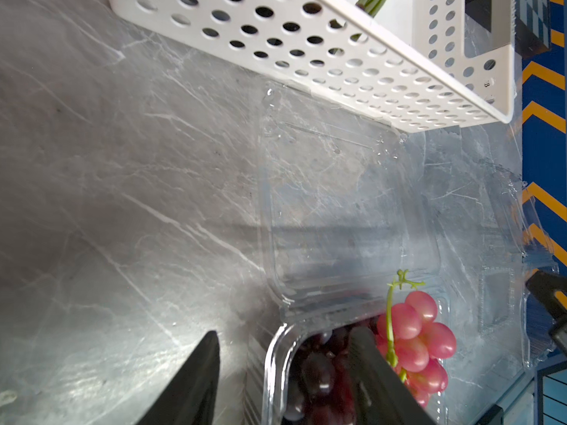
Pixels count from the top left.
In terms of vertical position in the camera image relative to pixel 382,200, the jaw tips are further down.
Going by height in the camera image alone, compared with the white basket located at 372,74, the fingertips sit lower.
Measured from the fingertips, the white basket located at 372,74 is 5.6in away.
